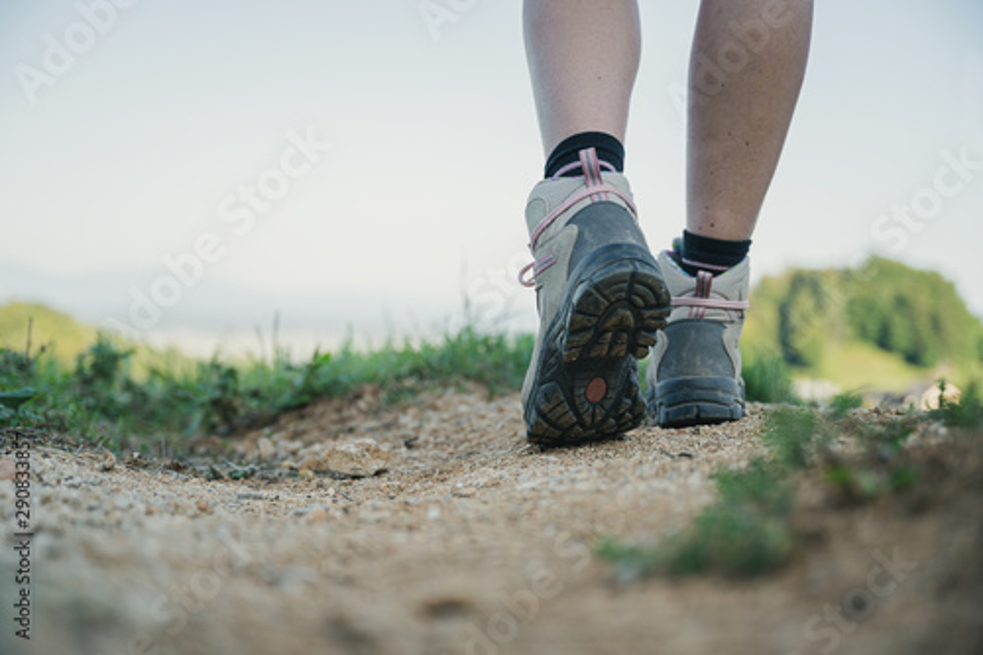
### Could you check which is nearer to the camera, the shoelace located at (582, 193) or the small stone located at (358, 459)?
shoelace

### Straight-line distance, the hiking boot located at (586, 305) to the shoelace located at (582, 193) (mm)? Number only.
96

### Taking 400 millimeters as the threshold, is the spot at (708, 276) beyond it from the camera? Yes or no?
Yes.

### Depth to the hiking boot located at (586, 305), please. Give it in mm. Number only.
705

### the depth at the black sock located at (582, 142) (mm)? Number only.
760

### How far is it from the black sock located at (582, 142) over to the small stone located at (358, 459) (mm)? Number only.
330

